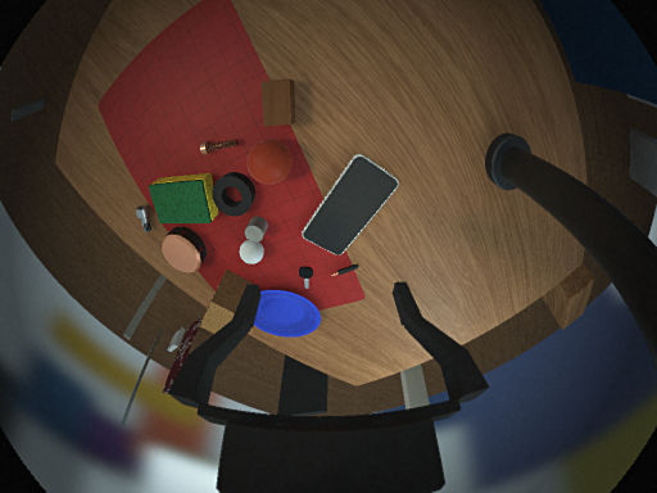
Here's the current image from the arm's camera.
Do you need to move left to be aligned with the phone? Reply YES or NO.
NO
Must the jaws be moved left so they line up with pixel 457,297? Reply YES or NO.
NO
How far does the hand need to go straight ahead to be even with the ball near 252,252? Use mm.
179
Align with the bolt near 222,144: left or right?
left
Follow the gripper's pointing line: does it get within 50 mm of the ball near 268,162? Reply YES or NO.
NO
